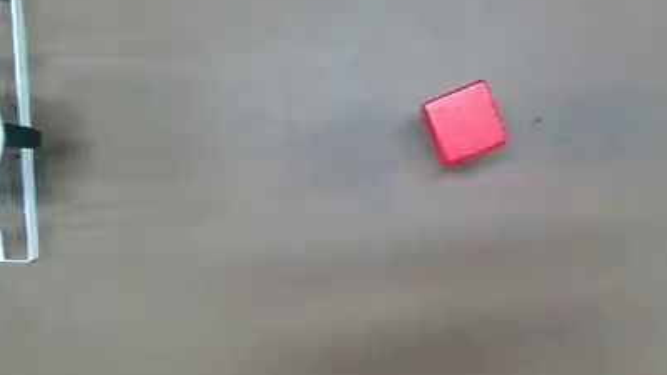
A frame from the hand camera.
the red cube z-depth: 17.9 inches
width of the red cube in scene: 2.1 inches
